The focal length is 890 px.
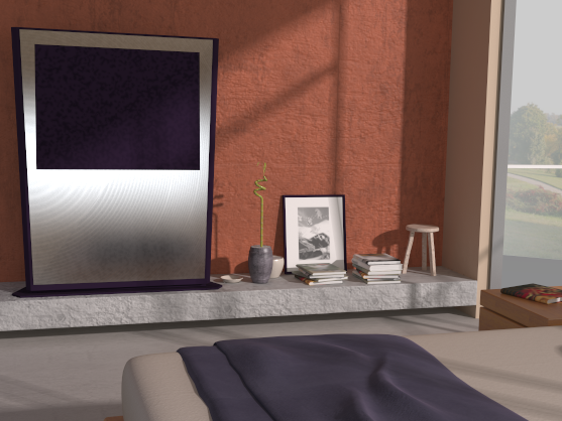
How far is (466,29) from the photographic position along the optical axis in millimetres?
6274

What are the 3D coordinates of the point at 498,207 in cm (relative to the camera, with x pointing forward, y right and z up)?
(610, 151, 2)

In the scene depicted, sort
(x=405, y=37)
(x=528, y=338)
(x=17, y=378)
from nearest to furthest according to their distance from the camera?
(x=528, y=338) → (x=17, y=378) → (x=405, y=37)

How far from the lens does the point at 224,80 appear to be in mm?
6101

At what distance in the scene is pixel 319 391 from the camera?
2.72 meters

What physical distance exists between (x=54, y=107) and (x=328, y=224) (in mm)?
2041

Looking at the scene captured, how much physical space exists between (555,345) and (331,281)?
2689 mm

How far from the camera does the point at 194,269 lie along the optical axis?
5.71 metres

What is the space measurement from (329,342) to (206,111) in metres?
2.71

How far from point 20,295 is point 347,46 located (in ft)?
8.98

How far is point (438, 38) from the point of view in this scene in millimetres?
6475

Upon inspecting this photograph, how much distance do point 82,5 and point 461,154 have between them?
2.76 metres

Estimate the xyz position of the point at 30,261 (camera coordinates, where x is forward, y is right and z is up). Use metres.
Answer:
(5.46, -1.48, -0.30)

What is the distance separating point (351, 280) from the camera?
20.0ft

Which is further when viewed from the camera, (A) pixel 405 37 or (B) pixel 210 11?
(A) pixel 405 37

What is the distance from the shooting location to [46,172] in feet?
17.9

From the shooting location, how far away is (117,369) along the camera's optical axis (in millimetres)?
4953

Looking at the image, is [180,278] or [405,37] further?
[405,37]

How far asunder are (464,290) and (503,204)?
66 cm

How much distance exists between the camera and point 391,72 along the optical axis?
6.41 metres

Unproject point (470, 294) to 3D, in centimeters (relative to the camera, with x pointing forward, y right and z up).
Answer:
(615, 132, -59)

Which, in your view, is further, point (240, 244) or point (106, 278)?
point (240, 244)

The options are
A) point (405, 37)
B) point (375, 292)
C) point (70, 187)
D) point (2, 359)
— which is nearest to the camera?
point (2, 359)
